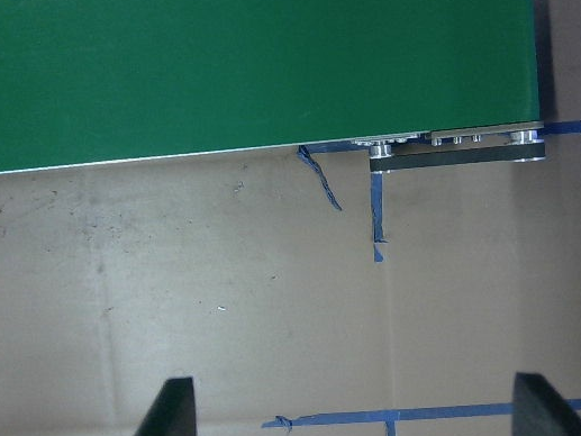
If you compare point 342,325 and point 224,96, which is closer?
point 224,96

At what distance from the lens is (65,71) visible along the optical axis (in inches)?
14.94

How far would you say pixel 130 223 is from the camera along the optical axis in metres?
0.461

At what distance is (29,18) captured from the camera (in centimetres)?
37.8

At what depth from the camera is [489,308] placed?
445 millimetres

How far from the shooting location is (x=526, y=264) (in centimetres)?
43.9

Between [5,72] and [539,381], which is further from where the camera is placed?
[5,72]

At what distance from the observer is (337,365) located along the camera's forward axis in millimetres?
462

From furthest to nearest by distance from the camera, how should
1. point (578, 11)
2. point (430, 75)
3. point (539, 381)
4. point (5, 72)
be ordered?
point (578, 11) → point (5, 72) → point (430, 75) → point (539, 381)

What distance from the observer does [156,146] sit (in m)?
0.377

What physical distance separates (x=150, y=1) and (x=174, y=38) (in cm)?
3.1

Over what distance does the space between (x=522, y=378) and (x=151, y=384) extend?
15.74 inches

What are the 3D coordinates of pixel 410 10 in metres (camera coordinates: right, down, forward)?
(0.084, -0.144, 0.356)

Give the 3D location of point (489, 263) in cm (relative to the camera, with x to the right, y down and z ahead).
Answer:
(17.0, 3.9, 44.1)

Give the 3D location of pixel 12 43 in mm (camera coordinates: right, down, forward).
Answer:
(-200, -126, 381)

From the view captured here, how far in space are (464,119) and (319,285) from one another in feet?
0.613

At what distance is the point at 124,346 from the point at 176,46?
26.6 cm

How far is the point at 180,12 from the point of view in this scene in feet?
1.209

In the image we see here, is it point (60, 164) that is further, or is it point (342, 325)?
point (342, 325)

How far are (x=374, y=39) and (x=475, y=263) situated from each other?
0.208m

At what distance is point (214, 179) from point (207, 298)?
0.105 m

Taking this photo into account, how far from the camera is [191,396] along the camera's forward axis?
0.479ft

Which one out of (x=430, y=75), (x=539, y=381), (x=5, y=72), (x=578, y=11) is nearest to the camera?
(x=539, y=381)
